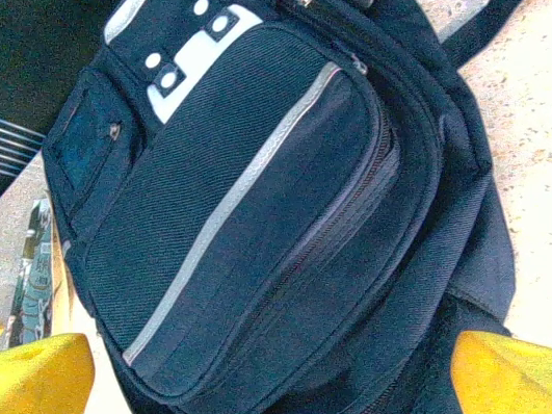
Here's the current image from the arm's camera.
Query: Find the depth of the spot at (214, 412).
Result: approx. 23 cm
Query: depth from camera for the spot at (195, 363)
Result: approx. 23 cm
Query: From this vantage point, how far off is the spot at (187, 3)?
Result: approx. 34 cm
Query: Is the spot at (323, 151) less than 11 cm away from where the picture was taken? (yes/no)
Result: no
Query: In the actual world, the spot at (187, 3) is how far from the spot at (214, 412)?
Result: approx. 31 cm
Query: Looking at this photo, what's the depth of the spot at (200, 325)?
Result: approx. 24 cm
